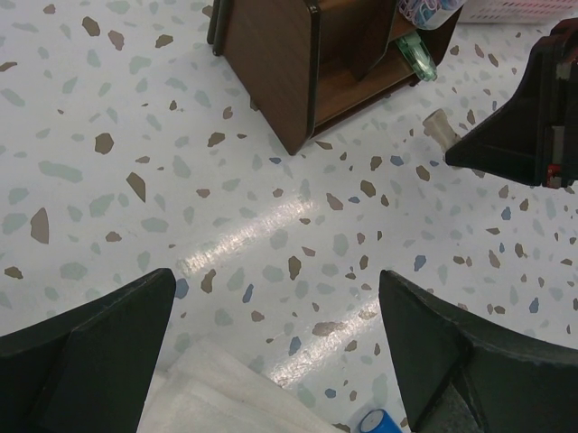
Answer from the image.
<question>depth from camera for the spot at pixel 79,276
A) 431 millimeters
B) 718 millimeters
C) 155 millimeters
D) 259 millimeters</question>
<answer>D) 259 millimeters</answer>
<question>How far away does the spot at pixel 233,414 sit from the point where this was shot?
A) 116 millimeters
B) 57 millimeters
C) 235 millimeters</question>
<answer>C) 235 millimeters</answer>
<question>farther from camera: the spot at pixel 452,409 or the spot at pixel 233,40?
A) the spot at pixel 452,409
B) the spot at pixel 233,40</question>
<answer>B) the spot at pixel 233,40</answer>
